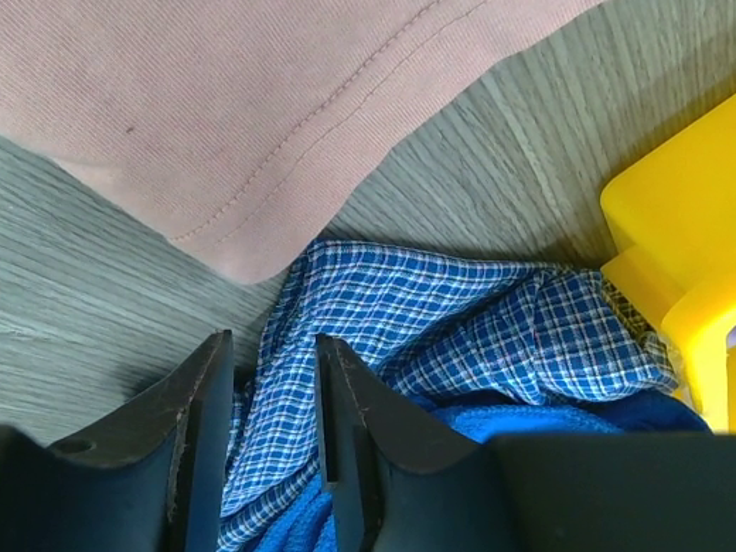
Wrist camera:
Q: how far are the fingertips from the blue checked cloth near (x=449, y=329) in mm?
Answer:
91 mm
